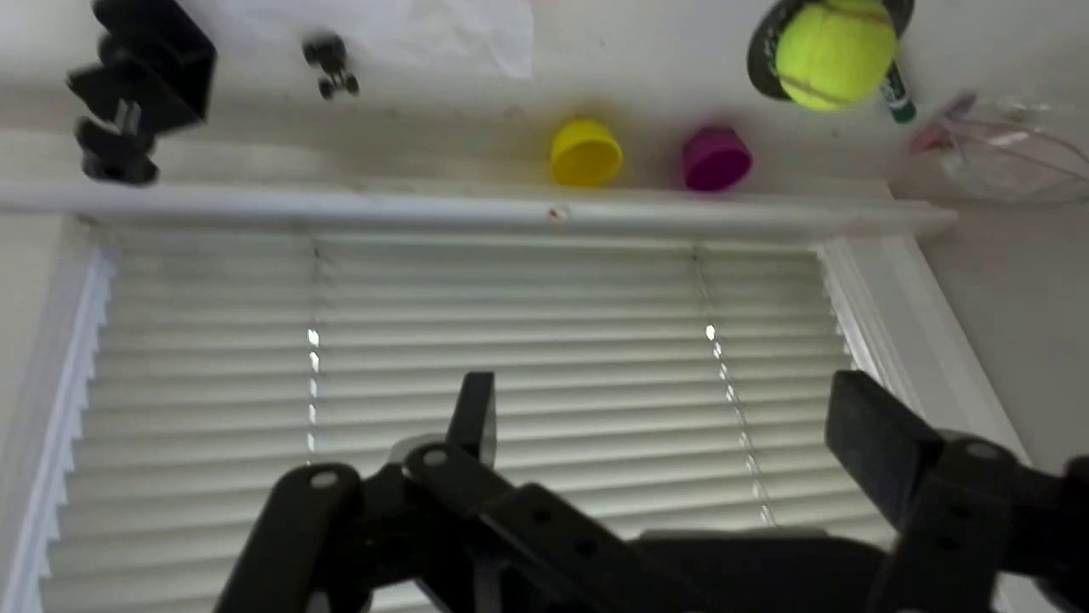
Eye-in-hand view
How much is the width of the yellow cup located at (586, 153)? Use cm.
6.0 centimetres, roughly.

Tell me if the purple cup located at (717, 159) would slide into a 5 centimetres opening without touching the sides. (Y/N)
N

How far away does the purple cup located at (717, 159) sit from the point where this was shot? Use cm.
54.5 centimetres from the camera.

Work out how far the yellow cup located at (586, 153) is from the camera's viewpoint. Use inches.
Roughly 20.2 inches.

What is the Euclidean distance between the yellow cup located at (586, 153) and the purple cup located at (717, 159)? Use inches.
4.7 inches or so.

